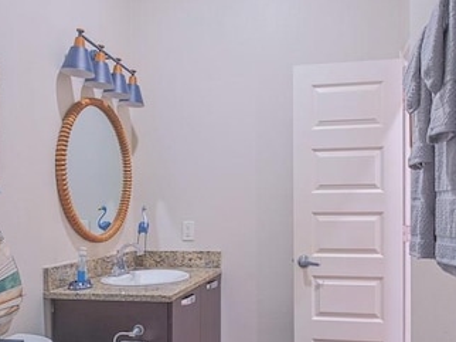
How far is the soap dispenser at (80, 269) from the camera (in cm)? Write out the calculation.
Opposite edges: (85, 248), (74, 290)
Real size ≈ 19.9 cm
Size in the image = sqrt((85 - 74)^2 + (290 - 248)^2) = 43 px
Focal length ≈ 440 px
Depth = focal length * real size / size in the image = 440 * 19.9 / 43 = 203.6 cm
